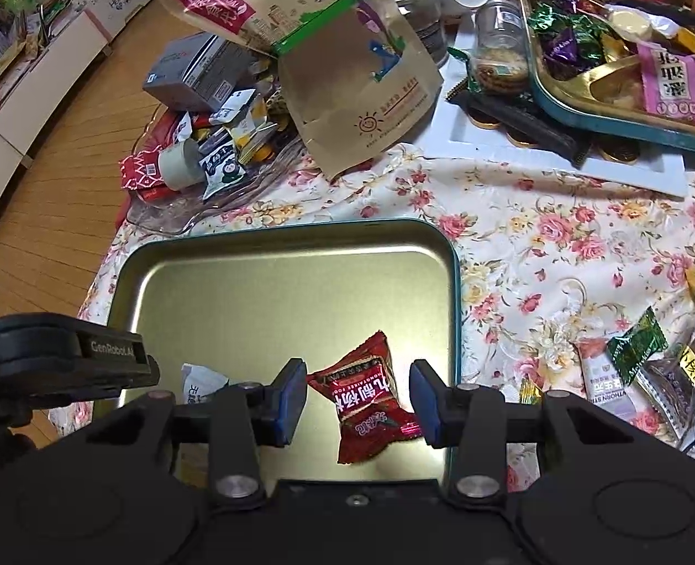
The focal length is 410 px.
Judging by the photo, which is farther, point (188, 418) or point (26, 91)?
point (26, 91)

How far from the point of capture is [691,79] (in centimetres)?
21.9

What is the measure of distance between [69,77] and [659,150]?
2.122 metres

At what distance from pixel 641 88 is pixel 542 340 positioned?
9.30 inches

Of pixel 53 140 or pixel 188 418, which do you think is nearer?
pixel 188 418

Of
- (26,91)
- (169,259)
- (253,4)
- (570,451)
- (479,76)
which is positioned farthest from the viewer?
(26,91)

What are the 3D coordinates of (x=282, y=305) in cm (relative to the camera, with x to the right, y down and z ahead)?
(-5.3, 1.9, 32.9)

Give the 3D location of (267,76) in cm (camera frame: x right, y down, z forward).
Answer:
(-9.7, -24.4, 44.1)

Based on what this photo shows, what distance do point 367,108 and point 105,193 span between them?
3.306ft

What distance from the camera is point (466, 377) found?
0.265 metres

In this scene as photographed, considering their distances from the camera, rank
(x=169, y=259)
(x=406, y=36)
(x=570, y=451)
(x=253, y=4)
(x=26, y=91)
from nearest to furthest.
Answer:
(x=570, y=451) < (x=253, y=4) < (x=406, y=36) < (x=169, y=259) < (x=26, y=91)

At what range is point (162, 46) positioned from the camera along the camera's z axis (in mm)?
1376

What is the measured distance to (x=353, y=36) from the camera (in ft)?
0.976

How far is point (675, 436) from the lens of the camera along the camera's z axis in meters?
0.191

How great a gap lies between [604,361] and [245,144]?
35.1 centimetres

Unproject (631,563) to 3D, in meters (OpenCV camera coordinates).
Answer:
(0.036, 0.037, 0.034)

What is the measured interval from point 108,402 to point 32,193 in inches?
57.08

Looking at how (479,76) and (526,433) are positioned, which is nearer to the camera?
(526,433)

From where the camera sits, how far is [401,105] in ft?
1.092

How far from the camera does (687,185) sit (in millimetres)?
247

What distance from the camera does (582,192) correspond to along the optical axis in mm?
289

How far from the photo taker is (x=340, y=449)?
245 millimetres

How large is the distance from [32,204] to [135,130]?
56.3 centimetres
